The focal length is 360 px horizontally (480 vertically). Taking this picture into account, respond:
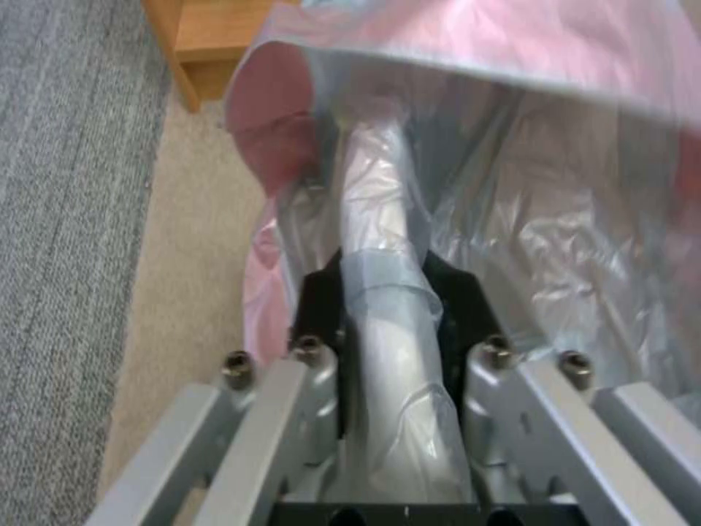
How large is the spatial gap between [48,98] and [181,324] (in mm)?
334

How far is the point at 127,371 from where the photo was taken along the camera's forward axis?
340 millimetres

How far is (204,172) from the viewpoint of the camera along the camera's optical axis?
16.53 inches

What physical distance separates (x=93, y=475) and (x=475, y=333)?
14.24 inches

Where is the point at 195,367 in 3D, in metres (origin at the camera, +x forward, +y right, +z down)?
(0.338, -0.149, 0.076)

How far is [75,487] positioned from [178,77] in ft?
1.09

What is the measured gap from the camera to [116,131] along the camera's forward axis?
449 mm

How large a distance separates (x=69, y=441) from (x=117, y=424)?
0.04m

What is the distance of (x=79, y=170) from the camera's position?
42.8 cm

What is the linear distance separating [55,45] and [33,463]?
1.417ft

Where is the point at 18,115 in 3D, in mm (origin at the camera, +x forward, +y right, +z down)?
(459, -433, -143)

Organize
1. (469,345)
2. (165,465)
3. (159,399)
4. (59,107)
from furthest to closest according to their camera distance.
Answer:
(59,107) → (159,399) → (469,345) → (165,465)

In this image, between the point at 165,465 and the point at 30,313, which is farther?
the point at 30,313

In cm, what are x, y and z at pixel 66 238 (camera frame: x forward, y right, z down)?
(39.6, -32.0, -2.0)

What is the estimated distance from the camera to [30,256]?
1.277ft

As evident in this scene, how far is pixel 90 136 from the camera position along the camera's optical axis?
44.6 cm

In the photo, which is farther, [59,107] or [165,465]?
[59,107]

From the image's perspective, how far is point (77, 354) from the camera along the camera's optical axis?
35.0 centimetres

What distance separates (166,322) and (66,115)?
0.28 meters

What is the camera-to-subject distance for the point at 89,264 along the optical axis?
1.260 feet

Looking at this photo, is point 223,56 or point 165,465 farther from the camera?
point 223,56

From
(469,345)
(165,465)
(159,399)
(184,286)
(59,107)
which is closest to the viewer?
(165,465)

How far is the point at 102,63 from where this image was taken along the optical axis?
488 millimetres
